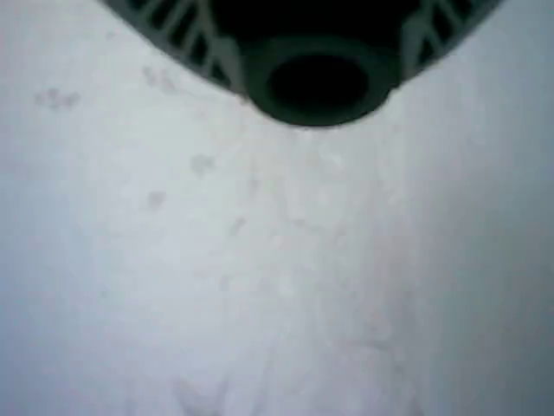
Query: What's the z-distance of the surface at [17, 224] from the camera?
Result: 0.213 m.
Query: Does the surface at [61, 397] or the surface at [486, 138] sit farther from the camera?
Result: The surface at [61, 397].
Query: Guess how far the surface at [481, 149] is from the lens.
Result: 0.199 m.
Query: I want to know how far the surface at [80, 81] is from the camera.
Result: 0.198 m.
